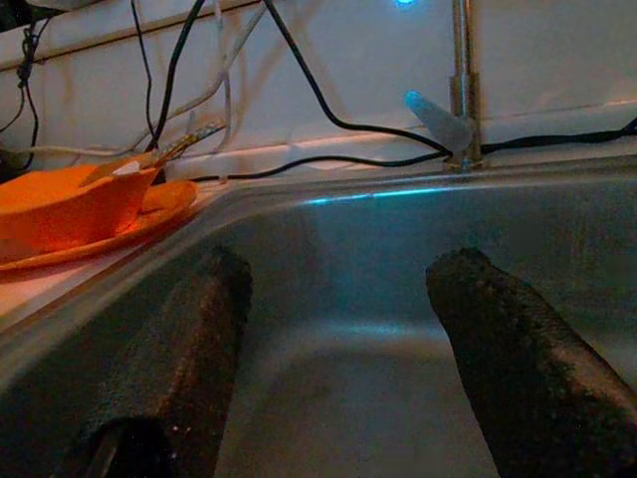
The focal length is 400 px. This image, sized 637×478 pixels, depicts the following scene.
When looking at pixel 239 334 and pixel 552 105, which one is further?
pixel 552 105

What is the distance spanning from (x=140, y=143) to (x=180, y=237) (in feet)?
0.806

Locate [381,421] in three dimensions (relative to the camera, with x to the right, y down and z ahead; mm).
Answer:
(55, 164, 342)

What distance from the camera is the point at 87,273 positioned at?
312mm

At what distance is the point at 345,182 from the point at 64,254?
264 mm

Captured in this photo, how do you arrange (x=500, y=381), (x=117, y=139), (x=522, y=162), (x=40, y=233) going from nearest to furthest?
1. (x=500, y=381)
2. (x=40, y=233)
3. (x=522, y=162)
4. (x=117, y=139)

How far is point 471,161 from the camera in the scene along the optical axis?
383mm

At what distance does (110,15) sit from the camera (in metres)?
0.475

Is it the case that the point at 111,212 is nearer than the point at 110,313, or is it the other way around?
the point at 110,313

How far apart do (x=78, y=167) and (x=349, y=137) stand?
31.3cm

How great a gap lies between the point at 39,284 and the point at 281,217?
0.211 m

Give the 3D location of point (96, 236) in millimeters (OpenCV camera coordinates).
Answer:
(-203, 4, 361)

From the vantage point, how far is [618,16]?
35.0 cm

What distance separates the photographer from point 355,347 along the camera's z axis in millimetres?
418

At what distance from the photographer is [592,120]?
385mm

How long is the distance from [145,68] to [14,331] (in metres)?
0.369

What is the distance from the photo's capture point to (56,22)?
0.503 m

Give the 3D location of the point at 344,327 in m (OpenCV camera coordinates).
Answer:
(0.029, 0.102, 0.426)

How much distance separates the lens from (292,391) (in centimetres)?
38.7

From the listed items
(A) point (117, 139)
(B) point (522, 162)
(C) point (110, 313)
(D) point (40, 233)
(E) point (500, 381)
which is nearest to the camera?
(E) point (500, 381)

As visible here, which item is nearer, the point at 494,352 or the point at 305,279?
the point at 494,352

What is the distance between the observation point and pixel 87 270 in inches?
12.50

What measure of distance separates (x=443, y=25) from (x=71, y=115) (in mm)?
511
